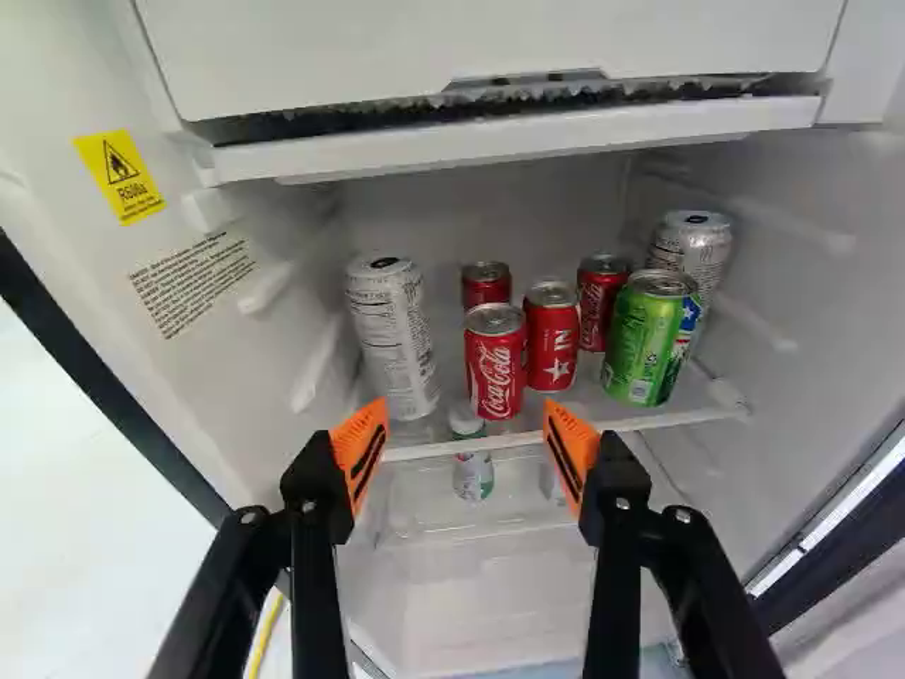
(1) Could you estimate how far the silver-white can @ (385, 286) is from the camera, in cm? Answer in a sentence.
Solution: The range from the camera to the silver-white can @ (385, 286) is 25.8 centimetres.
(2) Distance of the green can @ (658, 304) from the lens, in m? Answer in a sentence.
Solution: The green can @ (658, 304) lies at roughly 0.267 metres from the camera.
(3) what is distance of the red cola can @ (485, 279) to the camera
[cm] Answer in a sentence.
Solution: In camera coordinates, the red cola can @ (485, 279) has a depth of 36.9 centimetres.
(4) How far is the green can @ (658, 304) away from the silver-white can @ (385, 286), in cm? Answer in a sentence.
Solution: A straight line from the green can @ (658, 304) to the silver-white can @ (385, 286) would be 21.4 centimetres long.
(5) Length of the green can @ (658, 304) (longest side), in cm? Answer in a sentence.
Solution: A ruler laid along the green can @ (658, 304) would read about 12.3 centimetres.
